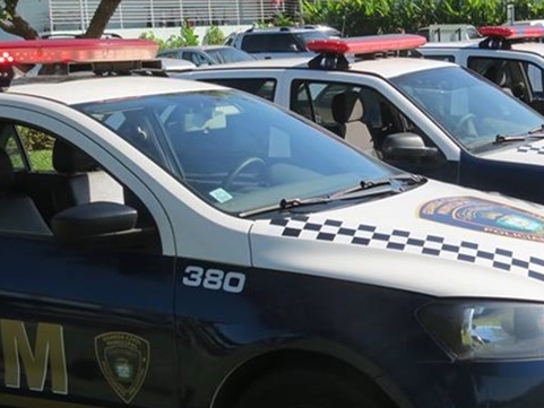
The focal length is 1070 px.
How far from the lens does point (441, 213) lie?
12.8 feet

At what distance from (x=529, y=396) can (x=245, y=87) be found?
427 cm

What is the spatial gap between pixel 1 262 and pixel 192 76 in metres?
3.75

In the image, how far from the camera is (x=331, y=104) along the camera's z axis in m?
6.74

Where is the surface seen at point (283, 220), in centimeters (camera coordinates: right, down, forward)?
(4, 6, 366)

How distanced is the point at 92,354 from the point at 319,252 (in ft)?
2.81

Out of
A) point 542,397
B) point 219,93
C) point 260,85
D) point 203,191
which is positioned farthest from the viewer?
point 260,85

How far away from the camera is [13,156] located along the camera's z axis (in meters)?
4.75

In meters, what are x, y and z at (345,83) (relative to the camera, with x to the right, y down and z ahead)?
(0.45, -0.74, 6.59)

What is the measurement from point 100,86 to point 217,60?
1840cm

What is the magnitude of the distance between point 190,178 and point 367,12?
3284 cm

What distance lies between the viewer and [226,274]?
3.51 metres

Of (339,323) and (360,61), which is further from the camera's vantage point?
(360,61)

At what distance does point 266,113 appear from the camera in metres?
4.71

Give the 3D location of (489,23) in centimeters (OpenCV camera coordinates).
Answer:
(690, -575, 3387)

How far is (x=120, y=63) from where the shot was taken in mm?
5035

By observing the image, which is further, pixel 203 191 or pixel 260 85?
pixel 260 85

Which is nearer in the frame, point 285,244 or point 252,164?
point 285,244

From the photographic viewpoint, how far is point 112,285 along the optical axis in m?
3.64

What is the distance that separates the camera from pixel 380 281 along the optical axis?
10.9 ft

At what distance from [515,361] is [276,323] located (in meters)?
0.75

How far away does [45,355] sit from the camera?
373 cm

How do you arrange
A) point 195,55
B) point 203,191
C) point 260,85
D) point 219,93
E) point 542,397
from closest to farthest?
1. point 542,397
2. point 203,191
3. point 219,93
4. point 260,85
5. point 195,55
